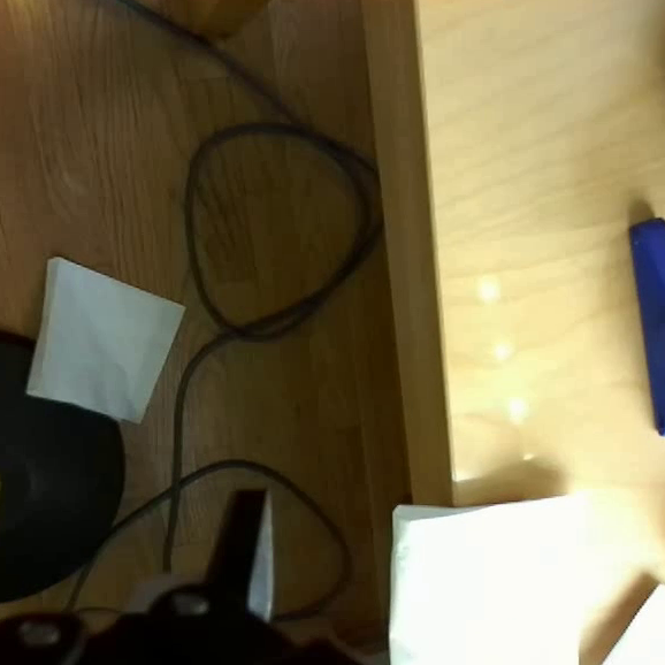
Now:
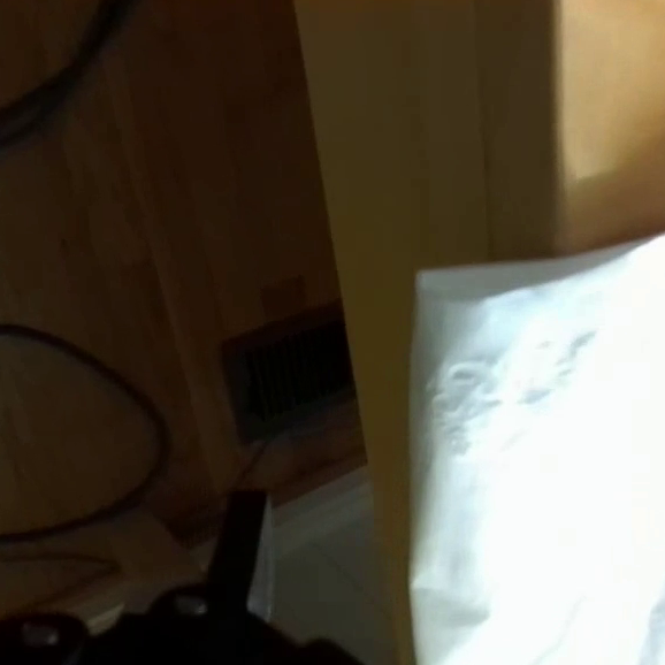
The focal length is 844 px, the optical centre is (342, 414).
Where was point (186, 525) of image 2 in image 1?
[352, 637]
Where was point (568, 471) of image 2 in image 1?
[462, 596]
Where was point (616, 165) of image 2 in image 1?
[481, 475]
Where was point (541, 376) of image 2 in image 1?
[441, 553]
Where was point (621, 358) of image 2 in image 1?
[482, 552]
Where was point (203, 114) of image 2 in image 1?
hidden
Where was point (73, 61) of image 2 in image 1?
[324, 286]
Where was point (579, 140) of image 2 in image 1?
[464, 466]
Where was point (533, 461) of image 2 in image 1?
[442, 588]
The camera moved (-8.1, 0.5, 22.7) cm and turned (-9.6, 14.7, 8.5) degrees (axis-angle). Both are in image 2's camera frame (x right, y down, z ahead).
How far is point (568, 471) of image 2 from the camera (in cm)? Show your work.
Same point in image 1: (462, 596)
Lens distortion: small
With the camera's turn undone = (462, 596) rotated by (9.6, -14.7, -8.5) degrees = (259, 448)
Shift in x = 259 - 568 = -309 px
Pixels from centre = 259 - 342 = -83 px
Depth = (focal length × move right - pixels from centre × move ahead) / shift = (844 × (-8.1) - (-83) × 22.7) / (-309) = (-6836.4 - (-1884.1)) / (-309) = -4952.3 / (-309) = 16.0 cm
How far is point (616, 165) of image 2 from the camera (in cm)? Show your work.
Same point in image 1: (481, 475)
Lens distortion: small
With the camera's turn undone = (481, 475) rotated by (9.6, -14.7, -8.5) degrees = (260, 328)
Shift in x = 260 - 616 = -356 px
Pixels from centre = 260 - 342 = -82 px
Depth = (focal length × move right - pixels from centre × move ahead) / shift = (844 × (-8.1) - (-82) × 22.7) / (-356) = (-6836.4 - (-1861.4)) / (-356) = -4975 / (-356) = 14.0 cm
